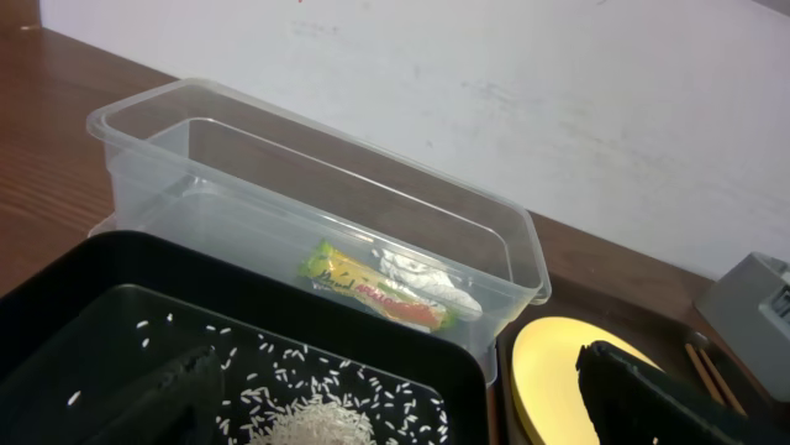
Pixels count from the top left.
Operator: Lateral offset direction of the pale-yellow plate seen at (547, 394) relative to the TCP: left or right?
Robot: Right
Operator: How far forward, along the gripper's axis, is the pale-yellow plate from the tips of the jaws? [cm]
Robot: 15.8cm
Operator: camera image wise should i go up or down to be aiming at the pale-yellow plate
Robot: Down
